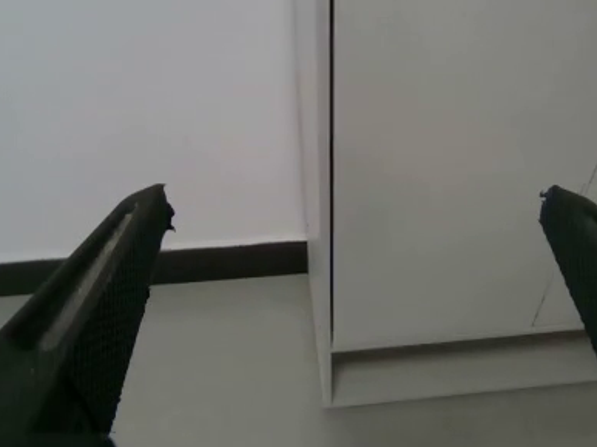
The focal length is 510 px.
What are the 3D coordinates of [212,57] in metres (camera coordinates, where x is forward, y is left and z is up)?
(0.604, 0.104, 0.200)

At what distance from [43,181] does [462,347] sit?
61.7cm

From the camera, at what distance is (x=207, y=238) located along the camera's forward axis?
2.515 ft

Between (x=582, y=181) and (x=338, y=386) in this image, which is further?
(x=338, y=386)

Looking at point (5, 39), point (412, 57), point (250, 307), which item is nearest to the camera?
point (412, 57)

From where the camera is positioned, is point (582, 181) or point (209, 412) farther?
point (209, 412)

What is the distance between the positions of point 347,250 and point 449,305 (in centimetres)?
15.2

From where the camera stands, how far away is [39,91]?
61.5 centimetres

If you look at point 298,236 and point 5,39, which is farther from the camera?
point 298,236

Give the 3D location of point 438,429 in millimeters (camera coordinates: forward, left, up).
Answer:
(638, -180, -265)

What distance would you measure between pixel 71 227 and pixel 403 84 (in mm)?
560

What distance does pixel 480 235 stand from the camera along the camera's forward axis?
0.473 m

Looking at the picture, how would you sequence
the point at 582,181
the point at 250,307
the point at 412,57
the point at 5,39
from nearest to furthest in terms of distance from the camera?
the point at 412,57 → the point at 582,181 → the point at 5,39 → the point at 250,307

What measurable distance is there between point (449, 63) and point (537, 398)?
0.513 metres

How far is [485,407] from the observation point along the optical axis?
25.83 inches

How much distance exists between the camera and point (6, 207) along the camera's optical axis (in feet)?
2.322

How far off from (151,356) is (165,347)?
23 mm

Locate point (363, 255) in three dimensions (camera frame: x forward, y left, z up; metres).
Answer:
(0.472, -0.060, -0.029)

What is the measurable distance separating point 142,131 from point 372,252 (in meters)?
0.359

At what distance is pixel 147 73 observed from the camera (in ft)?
2.001

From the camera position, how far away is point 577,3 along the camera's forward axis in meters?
0.340

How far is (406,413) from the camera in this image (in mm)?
653

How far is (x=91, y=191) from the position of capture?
70.3 centimetres
